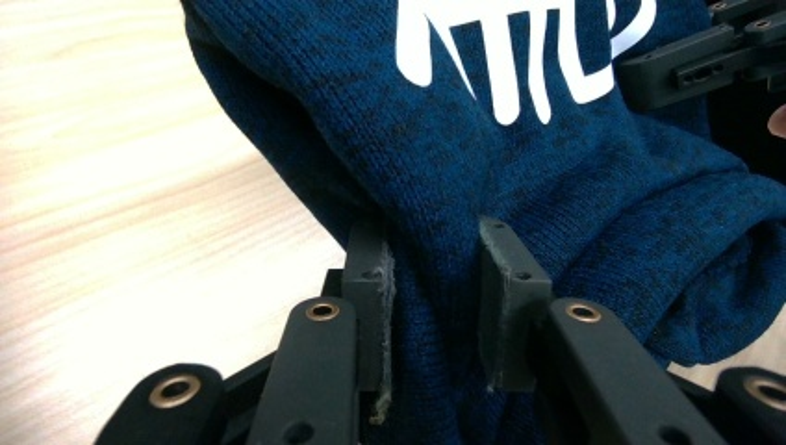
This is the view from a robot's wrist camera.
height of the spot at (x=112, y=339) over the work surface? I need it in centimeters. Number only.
0.0
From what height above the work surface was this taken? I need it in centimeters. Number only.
21.2
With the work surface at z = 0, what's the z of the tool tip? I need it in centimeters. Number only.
11.9
